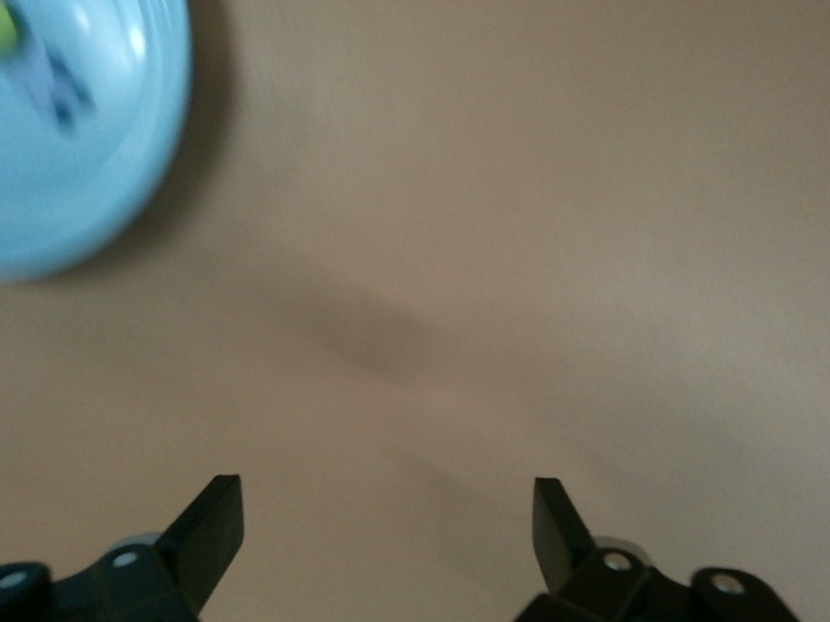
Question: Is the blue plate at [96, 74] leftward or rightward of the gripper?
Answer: Left.

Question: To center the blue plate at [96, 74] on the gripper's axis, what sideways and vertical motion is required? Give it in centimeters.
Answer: Left: 13.1 cm, then up: 16.3 cm.

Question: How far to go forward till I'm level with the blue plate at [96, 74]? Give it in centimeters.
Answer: About 6.8 cm.

